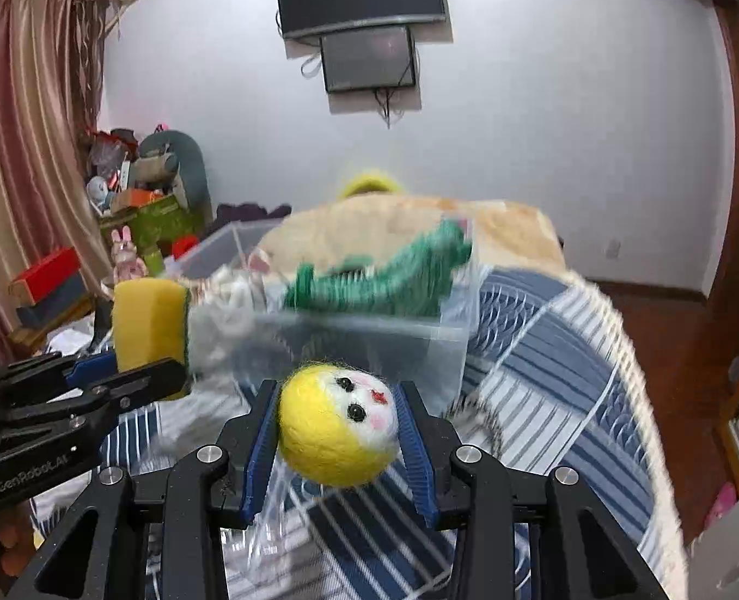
The surface at (443, 29) vs the point at pixel (372, 341): how much deeper into the scene is the first? (Unit: millimetres)

906 millimetres

Can you measure the surface at (104, 85) to the surface at (443, 29)? (Unit: millimetres)

2042 millimetres

Work out how far the surface at (313, 201) is from the camera's viewpoint. (Unit: millimetres)

1617 millimetres

What's the 3D distance the surface at (415, 120) to the point at pixel (372, 341)? (Unit: millimetres)

1429 millimetres

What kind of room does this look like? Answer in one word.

Bedroom

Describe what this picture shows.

A black gripper holds a yellow felt ball with a small face in front of a clear plastic container with a green toy in it, while another gripper at the left holds a yellow sponge.

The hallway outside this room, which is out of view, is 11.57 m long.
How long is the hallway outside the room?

The hallway is 11.57 m long.

